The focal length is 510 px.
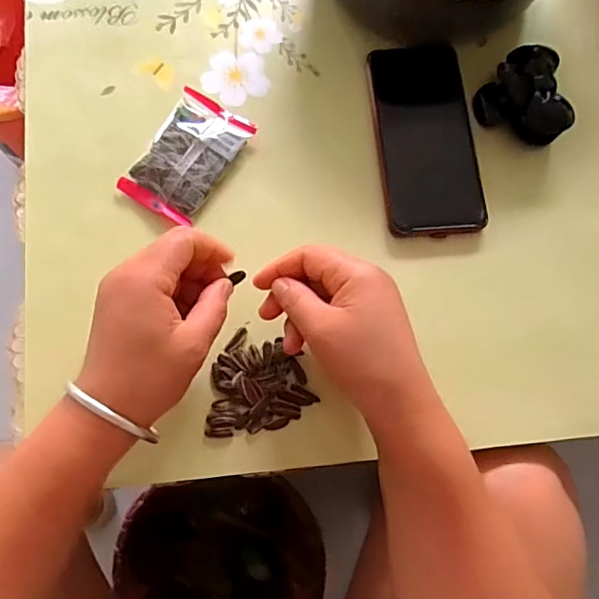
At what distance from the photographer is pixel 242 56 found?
44.0 cm

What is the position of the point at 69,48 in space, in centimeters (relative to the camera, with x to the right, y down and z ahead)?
(-20.2, -21.8, 43.0)

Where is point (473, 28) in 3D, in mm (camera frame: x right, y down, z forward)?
(144, -230, 454)

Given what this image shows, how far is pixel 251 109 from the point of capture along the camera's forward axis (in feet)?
1.402

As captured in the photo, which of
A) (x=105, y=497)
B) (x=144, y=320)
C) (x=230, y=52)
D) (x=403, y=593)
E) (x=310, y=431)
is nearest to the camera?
(x=144, y=320)

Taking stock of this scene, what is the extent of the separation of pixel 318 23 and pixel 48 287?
1.051ft

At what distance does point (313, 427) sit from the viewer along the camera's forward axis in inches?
14.19

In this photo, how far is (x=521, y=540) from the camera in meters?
0.312

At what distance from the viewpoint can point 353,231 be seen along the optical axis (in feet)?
1.340

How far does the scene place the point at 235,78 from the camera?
1.421 ft

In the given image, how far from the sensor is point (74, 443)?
26.3 cm

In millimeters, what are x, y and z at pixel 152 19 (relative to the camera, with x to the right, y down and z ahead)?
(-133, -248, 445)

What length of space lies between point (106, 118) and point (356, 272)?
259mm

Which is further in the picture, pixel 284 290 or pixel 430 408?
pixel 284 290

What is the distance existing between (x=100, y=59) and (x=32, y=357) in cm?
26.3

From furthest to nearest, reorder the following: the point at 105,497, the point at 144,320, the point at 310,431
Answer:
the point at 105,497
the point at 310,431
the point at 144,320

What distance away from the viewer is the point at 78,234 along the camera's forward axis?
38.3 centimetres

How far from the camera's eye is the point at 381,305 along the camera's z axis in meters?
0.298

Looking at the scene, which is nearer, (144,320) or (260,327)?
(144,320)

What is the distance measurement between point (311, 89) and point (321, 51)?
0.126 ft

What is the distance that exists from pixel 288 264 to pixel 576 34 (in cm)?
35.4

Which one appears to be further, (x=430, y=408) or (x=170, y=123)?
(x=170, y=123)

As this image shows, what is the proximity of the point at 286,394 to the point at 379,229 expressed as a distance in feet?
0.488
